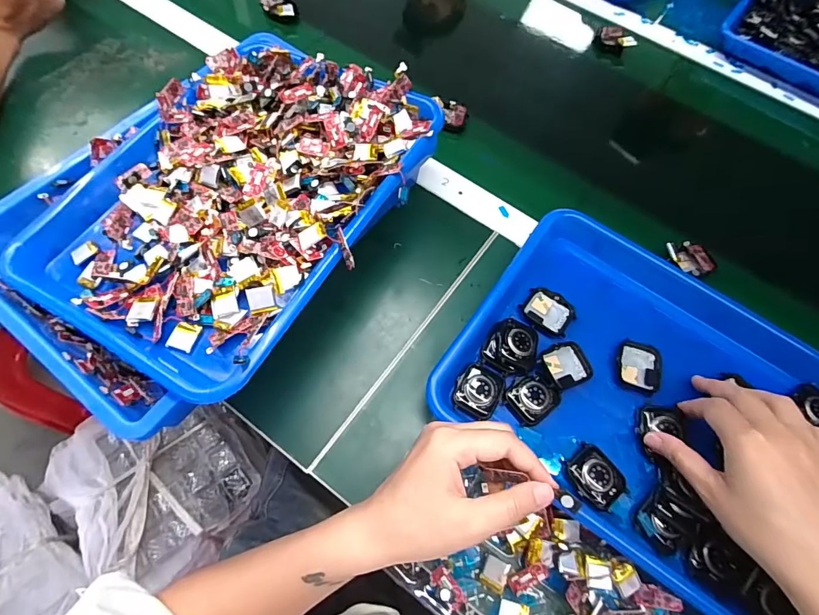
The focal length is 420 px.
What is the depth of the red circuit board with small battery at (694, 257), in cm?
43.9
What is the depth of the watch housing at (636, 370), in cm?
36.9
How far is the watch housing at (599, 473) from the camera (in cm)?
33.3
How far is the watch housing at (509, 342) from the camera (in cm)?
36.7
